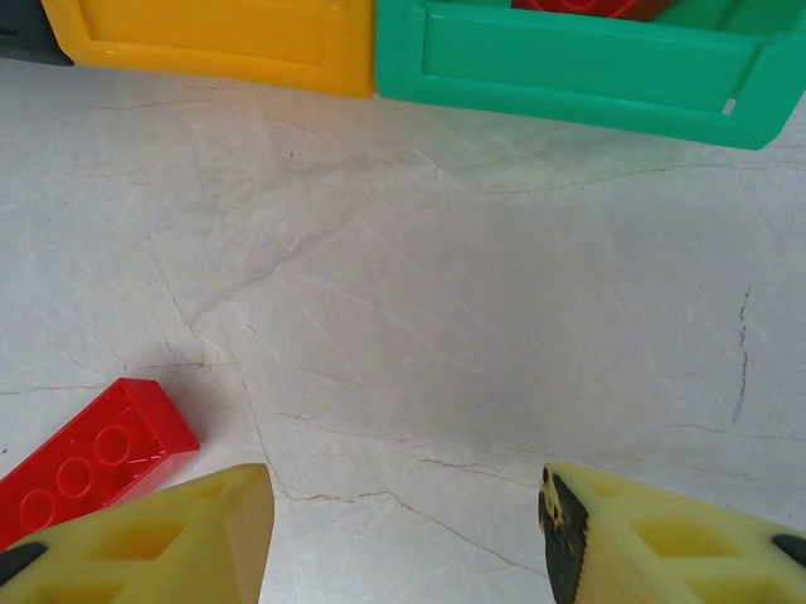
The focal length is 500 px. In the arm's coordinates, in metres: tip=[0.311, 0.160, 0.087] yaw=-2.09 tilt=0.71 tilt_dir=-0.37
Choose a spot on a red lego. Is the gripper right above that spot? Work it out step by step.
Red lego: at (88, 459)
Where the gripper would land: (432, 461)
Gap right in the image ≈ -0.110 m
Gap up in the image ≈ 0.001 m
Image right, in the arm's axes = (cos(yaw), sin(yaw)) = (cos(-2.09), sin(-2.09)) = (-0.496, -0.868)
Image up, in the arm's axes = (-sin(yaw), cos(yaw)) = (0.868, -0.496)
Move = gap right · image right + gap up · image up = -0.110 · (-0.496, -0.868) + 0.001 · (0.868, -0.496) = (0.055, 0.095) m
New position = tip + move = (0.311, 0.160) + (0.055, 0.095) = (0.366, 0.255) m
Distance to move = √(0.055² + 0.095²) = 0.110 m
Lined up (within 0.02 m)? 0.110 ≥ 0.02, so no
